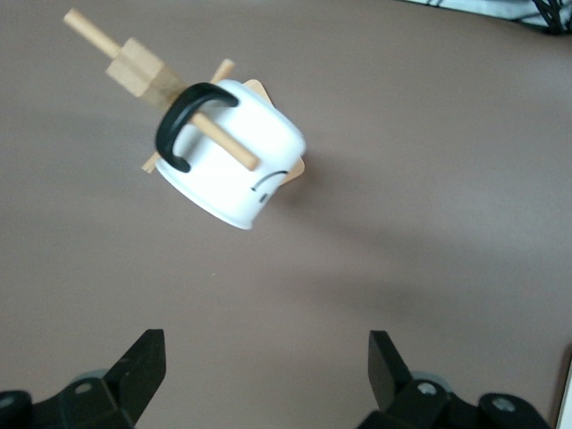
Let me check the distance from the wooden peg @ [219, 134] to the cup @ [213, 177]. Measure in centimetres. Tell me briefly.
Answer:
Going straight from the wooden peg @ [219, 134] to the cup @ [213, 177] covers 4.3 centimetres.
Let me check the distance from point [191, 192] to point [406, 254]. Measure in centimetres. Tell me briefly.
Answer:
Going straight from point [191, 192] to point [406, 254] covers 39.0 centimetres.
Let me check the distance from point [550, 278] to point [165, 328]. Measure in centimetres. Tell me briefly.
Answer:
Going straight from point [550, 278] to point [165, 328] covers 61.3 centimetres.
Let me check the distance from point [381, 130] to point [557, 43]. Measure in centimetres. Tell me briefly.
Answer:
Going straight from point [381, 130] to point [557, 43] covers 28.7 centimetres.
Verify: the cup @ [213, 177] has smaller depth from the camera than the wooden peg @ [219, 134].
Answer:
nope
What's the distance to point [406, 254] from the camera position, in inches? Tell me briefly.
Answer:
The camera sees point [406, 254] at a depth of 21.2 inches.
